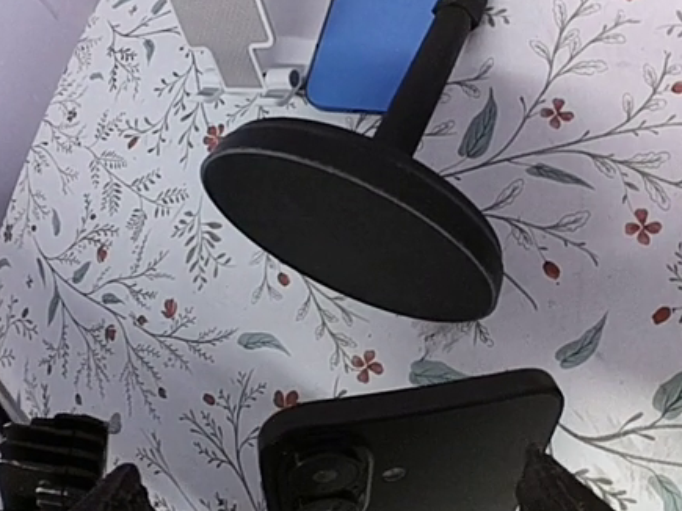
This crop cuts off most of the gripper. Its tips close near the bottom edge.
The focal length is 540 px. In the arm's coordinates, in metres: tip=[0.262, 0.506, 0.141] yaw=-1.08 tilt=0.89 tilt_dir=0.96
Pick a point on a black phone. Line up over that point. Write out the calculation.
Black phone: at (389, 486)
Where the gripper would land: (364, 480)
Error right in the picture: about 0.002 m
Error up in the picture: about -0.003 m
Picture right, in the arm's axes = (cos(yaw), sin(yaw)) = (cos(-1.08), sin(-1.08)) = (0.471, -0.882)
Picture up, in the arm's axes = (-sin(yaw), cos(yaw)) = (0.882, 0.471)
Move = error right * picture right + error up * picture up = 0.002 * (0.471, -0.882) + (-0.003) * (0.882, 0.471) = (-0.002, -0.003) m
Target = tip + move = (0.262, 0.506) + (-0.002, -0.003) = (0.260, 0.503) m
Distance to move = sqrt((-0.002)^2 + (-0.003)^2) = 0.004 m
Lined up already (within 0.02 m)? 0.004 < 0.02, so yes
